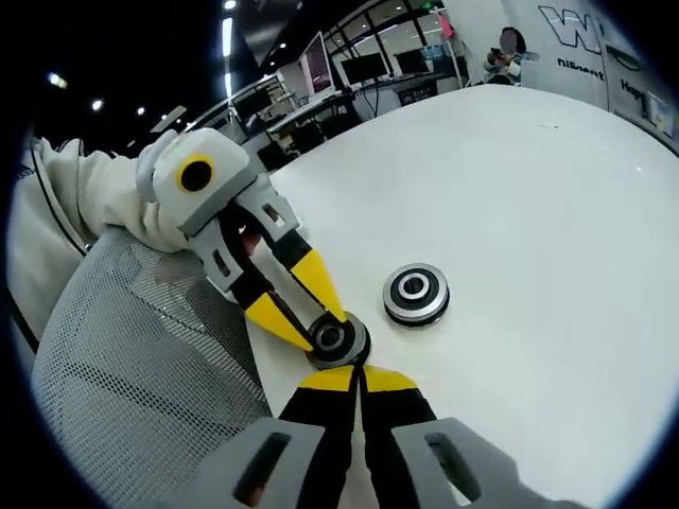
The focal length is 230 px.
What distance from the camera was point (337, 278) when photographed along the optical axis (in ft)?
0.634

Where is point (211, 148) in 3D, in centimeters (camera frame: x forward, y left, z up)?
(10.9, 8.7, 7.0)

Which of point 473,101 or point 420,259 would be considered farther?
point 473,101

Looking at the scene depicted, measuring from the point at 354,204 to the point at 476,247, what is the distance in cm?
15.5

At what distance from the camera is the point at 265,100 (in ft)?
9.208

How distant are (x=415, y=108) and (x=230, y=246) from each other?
642 millimetres

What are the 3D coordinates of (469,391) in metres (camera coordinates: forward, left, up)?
(0.095, -0.066, -0.072)

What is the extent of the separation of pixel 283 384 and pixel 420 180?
25.3cm

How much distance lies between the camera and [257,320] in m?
0.130

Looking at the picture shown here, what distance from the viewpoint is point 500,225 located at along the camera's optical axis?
0.160 metres

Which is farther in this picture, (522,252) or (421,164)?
(421,164)

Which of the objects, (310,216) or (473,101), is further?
(473,101)

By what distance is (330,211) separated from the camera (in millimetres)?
276

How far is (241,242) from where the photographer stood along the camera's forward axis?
0.555ft

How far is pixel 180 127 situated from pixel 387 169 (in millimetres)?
6311

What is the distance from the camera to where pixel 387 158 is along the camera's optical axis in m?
0.327

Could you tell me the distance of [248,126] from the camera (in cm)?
307.6

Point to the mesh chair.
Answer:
[139, 351]
